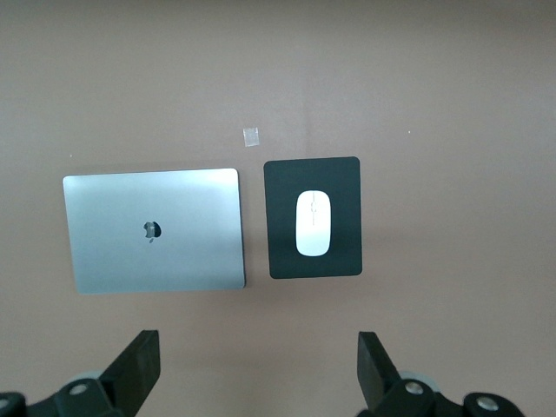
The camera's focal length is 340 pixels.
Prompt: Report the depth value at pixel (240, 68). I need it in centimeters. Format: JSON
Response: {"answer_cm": 55.4}

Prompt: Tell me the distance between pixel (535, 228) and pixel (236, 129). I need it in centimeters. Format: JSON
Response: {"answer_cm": 54.2}

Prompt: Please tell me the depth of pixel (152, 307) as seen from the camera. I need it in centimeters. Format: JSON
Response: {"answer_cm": 61.1}

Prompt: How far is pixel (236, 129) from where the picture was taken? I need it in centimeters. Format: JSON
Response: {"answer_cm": 56.7}

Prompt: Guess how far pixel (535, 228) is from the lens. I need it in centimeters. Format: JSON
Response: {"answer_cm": 57.8}

